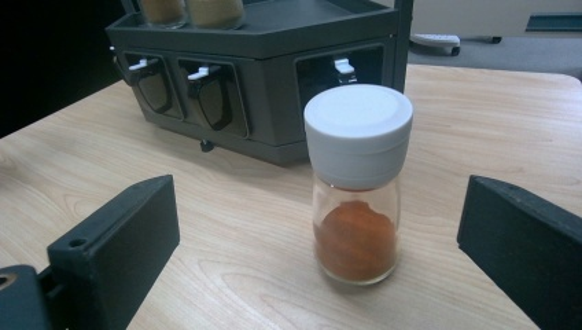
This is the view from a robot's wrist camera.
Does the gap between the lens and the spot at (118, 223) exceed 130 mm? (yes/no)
no
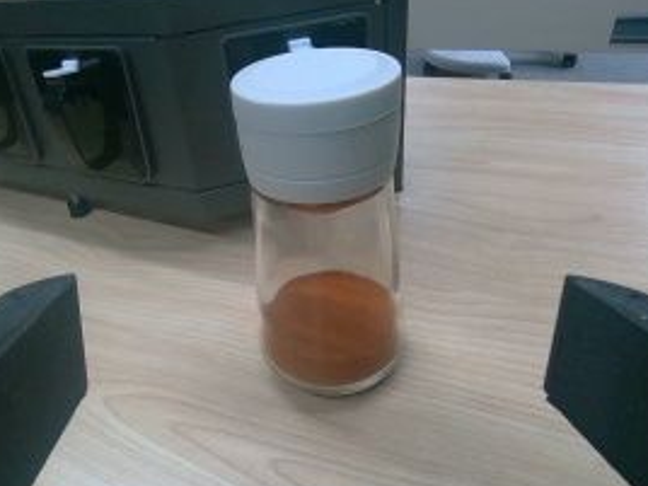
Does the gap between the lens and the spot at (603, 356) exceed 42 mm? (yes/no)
yes
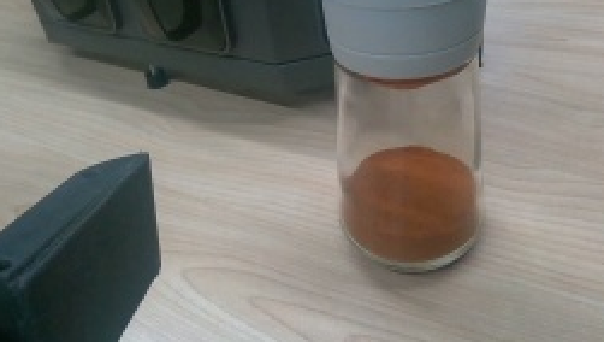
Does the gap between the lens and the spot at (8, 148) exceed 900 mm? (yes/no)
no
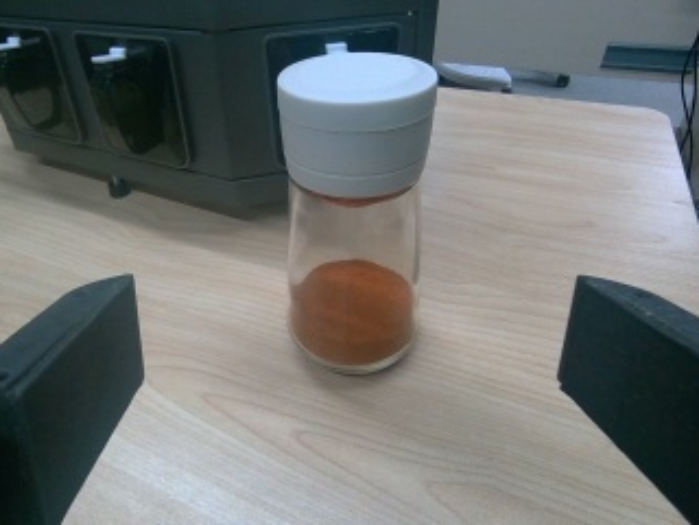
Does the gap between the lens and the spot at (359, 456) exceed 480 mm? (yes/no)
no
